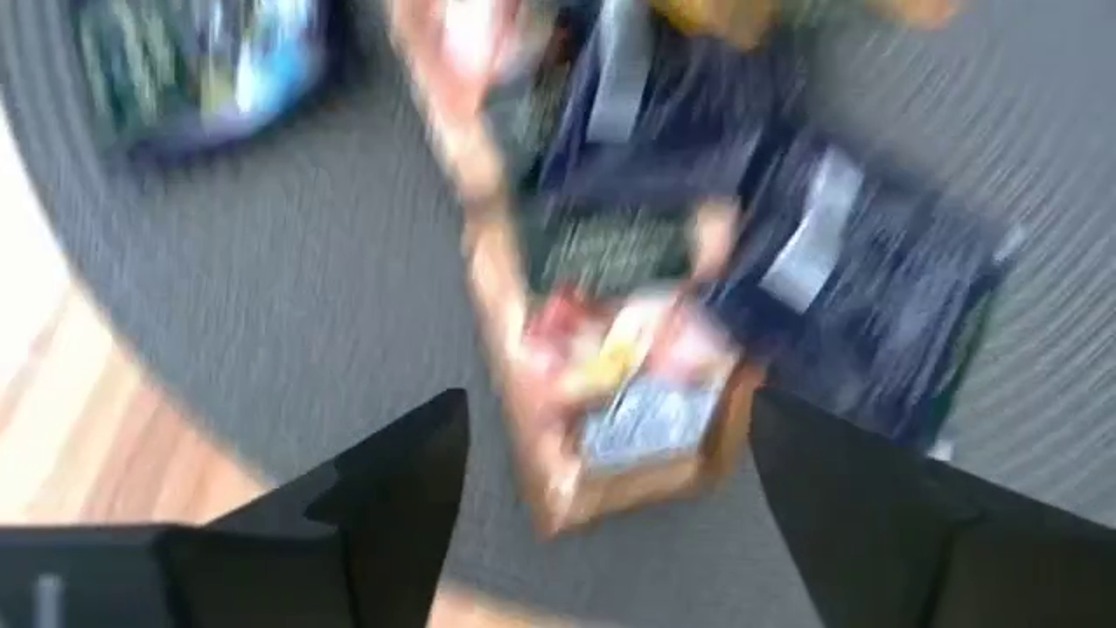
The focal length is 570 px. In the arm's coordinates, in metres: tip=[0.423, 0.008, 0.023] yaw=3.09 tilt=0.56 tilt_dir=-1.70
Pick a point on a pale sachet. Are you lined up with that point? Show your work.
Pale sachet: pixel (630, 410)
Where the gripper would land: (604, 420)
Error right in the picture: about 0.006 m
Error up in the picture: about 0.002 m
Picture right, in the arm's axes = (cos(yaw), sin(yaw)) = (cos(3.09), sin(3.09)) = (-0.999, 0.052)
Picture up, in the arm's axes = (-sin(yaw), cos(yaw)) = (-0.052, -0.999)
Move = error right * picture right + error up * picture up = 0.006 * (-0.999, 0.052) + 0.002 * (-0.052, -0.999) = (-0.006, -0.002) m
Goal = tip + move = (0.423, 0.008) + (-0.006, -0.002) = (0.417, 0.006) m
Length of the move = sqrt((-0.006)^2 + (-0.002)^2) = 0.006 m
Lined up (within 0.02 m)? 0.006 < 0.02, so yes
